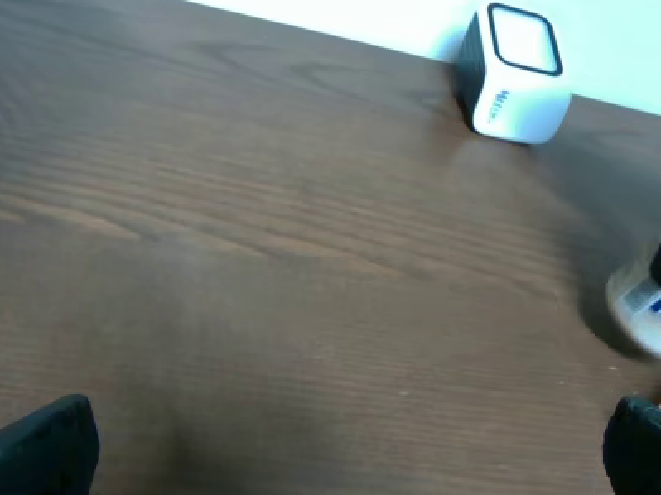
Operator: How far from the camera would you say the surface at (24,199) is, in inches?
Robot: Roughly 12.1 inches from the viewpoint.
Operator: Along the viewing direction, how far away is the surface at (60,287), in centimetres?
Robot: It's about 27.2 centimetres away.
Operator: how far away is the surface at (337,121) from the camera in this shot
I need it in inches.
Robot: 17.9 inches from the camera.
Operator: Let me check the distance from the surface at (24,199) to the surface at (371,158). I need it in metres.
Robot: About 0.243 metres, straight-line.
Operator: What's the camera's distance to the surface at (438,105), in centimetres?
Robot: It's roughly 52.6 centimetres from the lens.
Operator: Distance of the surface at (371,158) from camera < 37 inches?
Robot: Yes
